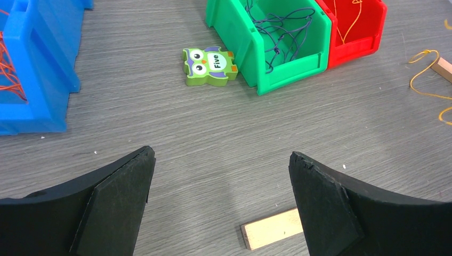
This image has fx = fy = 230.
<question>need width of the green owl block at pixel 209,66
(in inches)</question>
<answer>Close to 2.7 in.</answer>
<question>For the wooden block at pixel 278,226 and the green owl block at pixel 209,66, which is farther from the camera?</question>
<answer>The green owl block is the farther one.</answer>
<question>So how far away from us is the red bin at pixel 356,16 in this picture? (in inches)</question>
<answer>Roughly 15.1 in.</answer>
